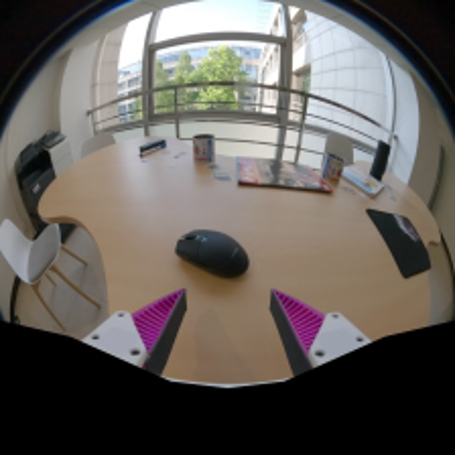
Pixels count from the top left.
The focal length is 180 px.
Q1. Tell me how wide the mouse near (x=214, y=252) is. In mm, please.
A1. about 54 mm

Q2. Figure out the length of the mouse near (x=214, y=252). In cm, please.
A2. about 10.2 cm

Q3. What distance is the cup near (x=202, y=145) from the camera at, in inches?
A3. about 20.2 in

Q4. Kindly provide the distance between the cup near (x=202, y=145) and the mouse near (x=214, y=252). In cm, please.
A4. about 40.5 cm

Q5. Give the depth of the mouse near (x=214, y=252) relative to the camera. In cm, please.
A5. about 23.7 cm

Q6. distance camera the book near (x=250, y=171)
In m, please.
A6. about 0.493 m

